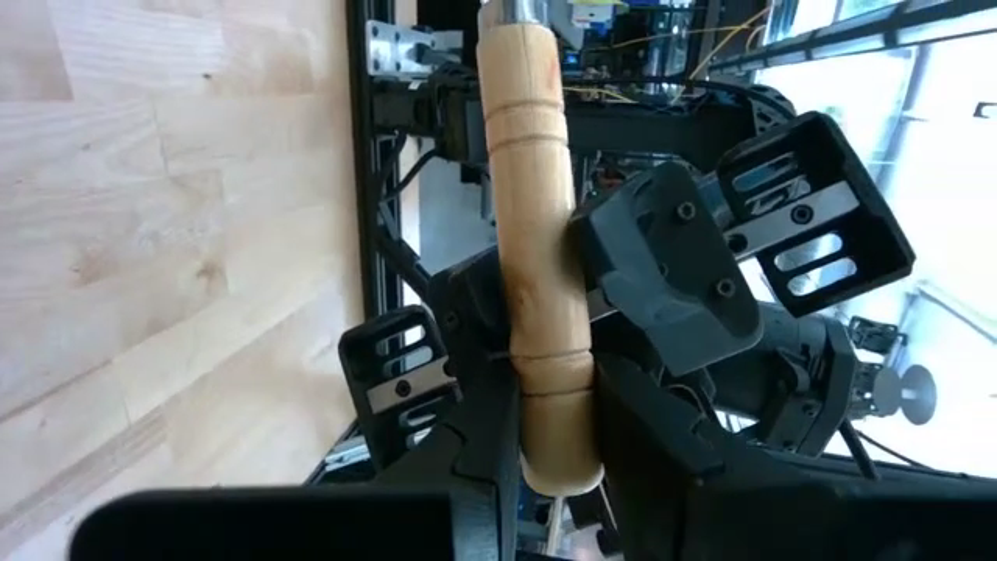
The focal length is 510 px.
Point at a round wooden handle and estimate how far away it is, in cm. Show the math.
Position in the image: (517, 45)
Opposite edges: (502, 263), (574, 255)
Span in pixels = sqrt((574 - 502)^2 + (263 - 255)^2) = 72 px
Physical span ≈ 1.4 cm
Depth = focal length * physical span / span in pixels = 510 * 1.4 / 72 = 9.9 cm
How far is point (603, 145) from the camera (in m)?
0.490
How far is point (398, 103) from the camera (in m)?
0.519
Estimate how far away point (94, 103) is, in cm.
26.2
